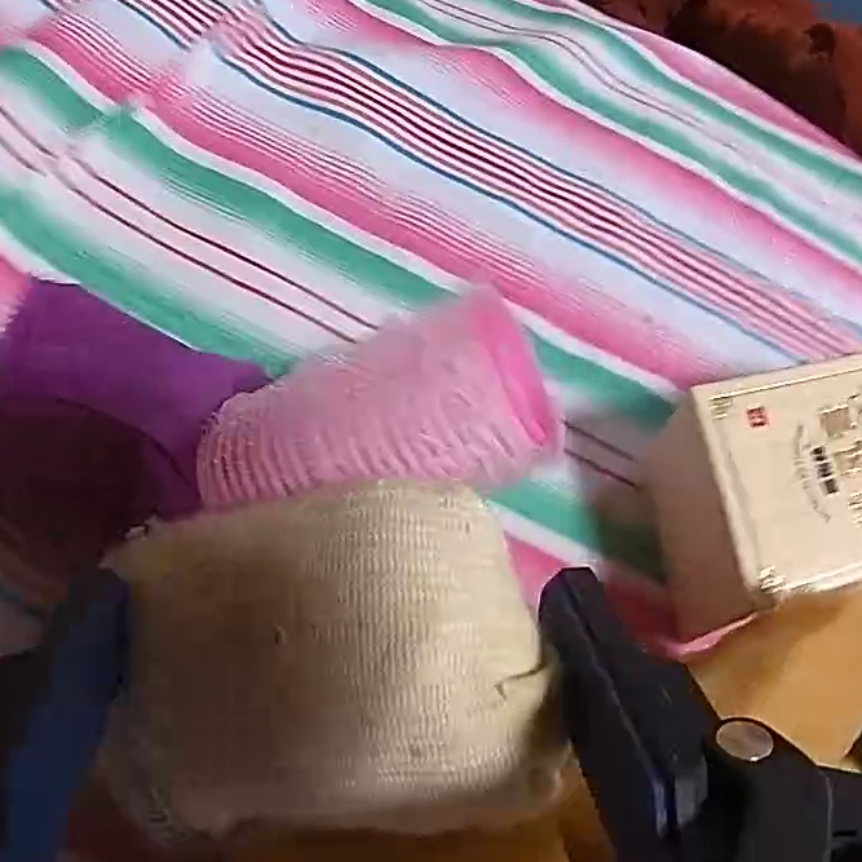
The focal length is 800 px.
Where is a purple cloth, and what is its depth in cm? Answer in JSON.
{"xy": [66, 421], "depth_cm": 15.5}
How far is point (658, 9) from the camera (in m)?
0.57
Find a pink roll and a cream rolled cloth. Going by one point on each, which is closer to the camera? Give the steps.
Pink roll: at (374, 397), depth: about 14.0 cm
Cream rolled cloth: at (336, 653), depth: about 9.8 cm
Comparison: 9.8 < 14.0
Closer: cream rolled cloth
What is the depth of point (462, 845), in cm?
10.6
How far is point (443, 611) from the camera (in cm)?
10.0
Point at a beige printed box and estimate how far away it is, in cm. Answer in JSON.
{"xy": [853, 460], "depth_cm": 15.1}
